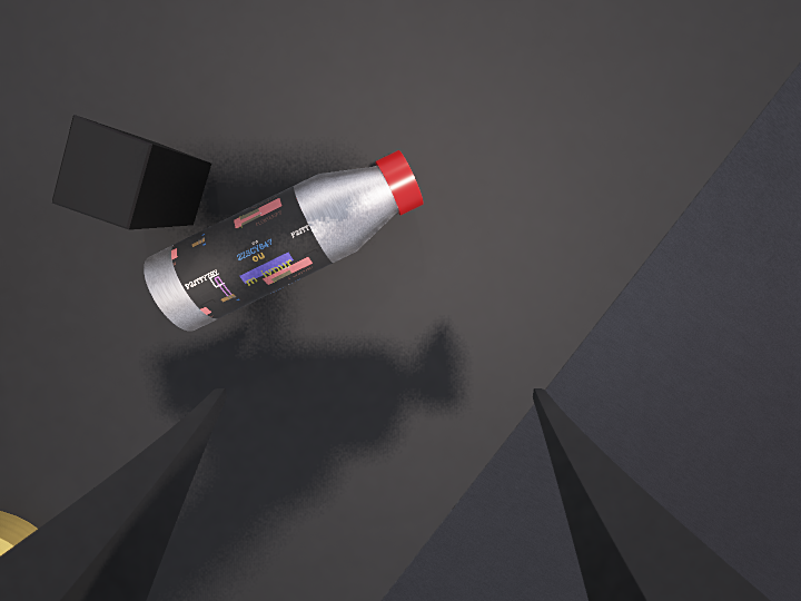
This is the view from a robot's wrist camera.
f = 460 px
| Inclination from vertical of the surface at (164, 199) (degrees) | 0 deg |
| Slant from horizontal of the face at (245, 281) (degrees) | 28 deg |
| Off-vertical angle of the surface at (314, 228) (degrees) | 84 deg |
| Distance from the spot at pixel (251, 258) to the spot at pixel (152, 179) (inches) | 2.0 inches |
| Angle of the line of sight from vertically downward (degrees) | 12 deg |
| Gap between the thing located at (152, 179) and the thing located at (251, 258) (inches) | 0.3 inches |
